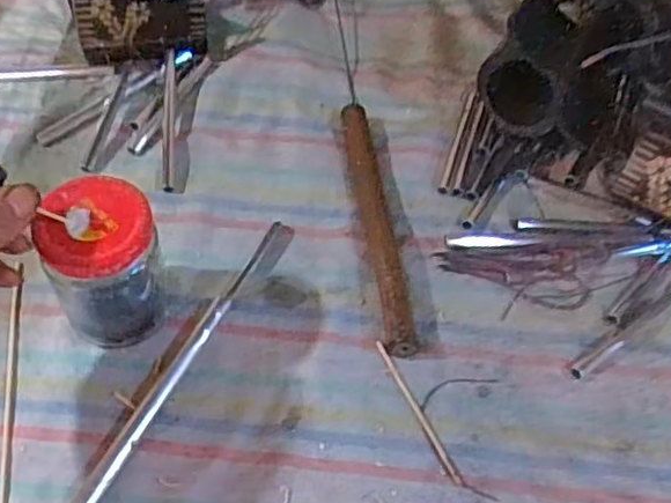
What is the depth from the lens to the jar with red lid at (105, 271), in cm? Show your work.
Opposite edges: (99, 174), (99, 346)
True size across the line of sight ≈ 10.3 cm
Size in pixels = 346 − 174 = 172 px
Focal length ≈ 710 px
Depth = focal length × true size / size in pixels = 710 × 10.3 / 172 = 42.5 cm
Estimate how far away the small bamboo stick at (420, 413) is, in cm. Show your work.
Opposite edges: (375, 342), (461, 487)
True size across the line of sight ≈ 10.1 cm
Size in pixels = √((461 − 375)² + (487 − 342)²) = 169 px
Depth = focal length × true size / size in pixels = 710 × 10.1 / 169 = 42.4 cm
